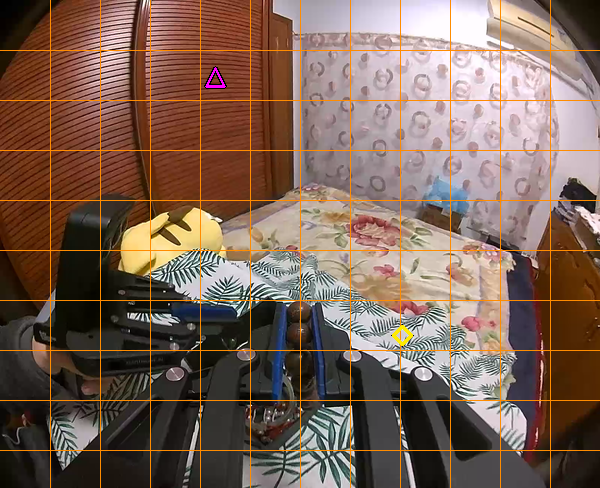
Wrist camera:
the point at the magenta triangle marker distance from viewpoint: 30.5 inches.
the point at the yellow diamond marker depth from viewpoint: 21.3 inches.
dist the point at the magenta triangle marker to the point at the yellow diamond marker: 48.3 inches.
